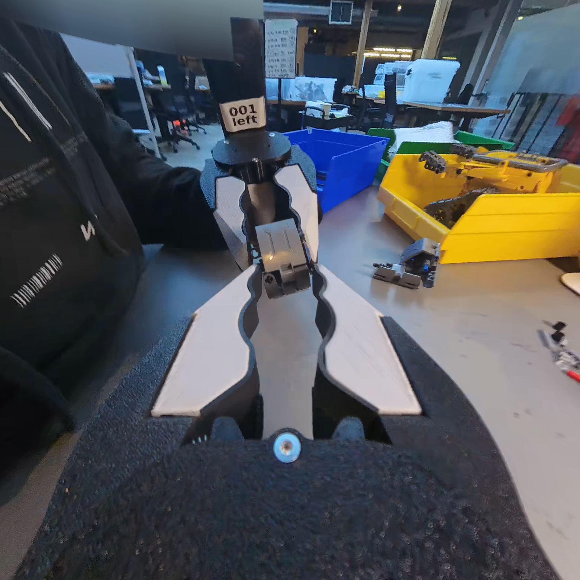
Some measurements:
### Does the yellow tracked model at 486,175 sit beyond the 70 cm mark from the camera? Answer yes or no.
no

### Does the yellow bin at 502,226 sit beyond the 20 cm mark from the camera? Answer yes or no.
yes

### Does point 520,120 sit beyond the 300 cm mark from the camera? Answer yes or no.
yes

